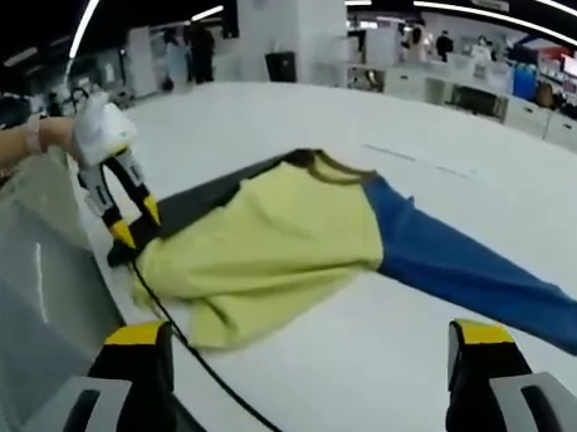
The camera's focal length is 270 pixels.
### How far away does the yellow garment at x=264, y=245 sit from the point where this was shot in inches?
approx. 13.3 inches

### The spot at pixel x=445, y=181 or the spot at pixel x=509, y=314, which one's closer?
the spot at pixel x=509, y=314

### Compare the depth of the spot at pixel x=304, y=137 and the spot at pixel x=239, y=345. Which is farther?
the spot at pixel x=304, y=137

